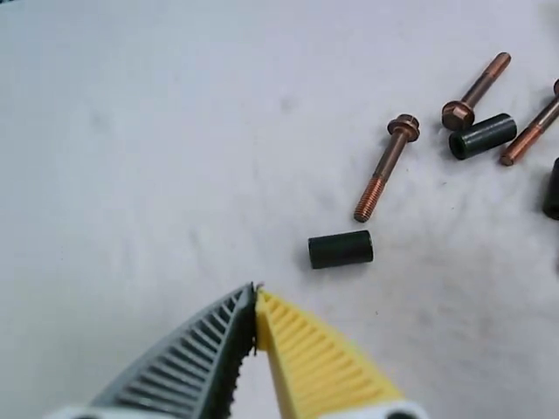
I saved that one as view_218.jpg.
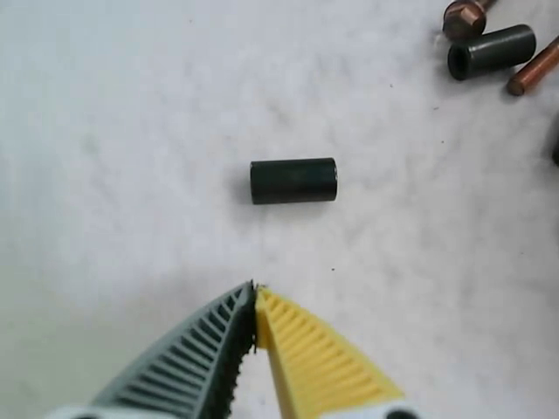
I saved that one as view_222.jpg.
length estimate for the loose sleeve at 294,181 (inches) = 1.3
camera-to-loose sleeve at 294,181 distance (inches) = 6.0
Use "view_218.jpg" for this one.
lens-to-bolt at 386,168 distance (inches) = 9.2
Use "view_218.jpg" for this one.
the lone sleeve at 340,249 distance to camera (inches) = 8.3
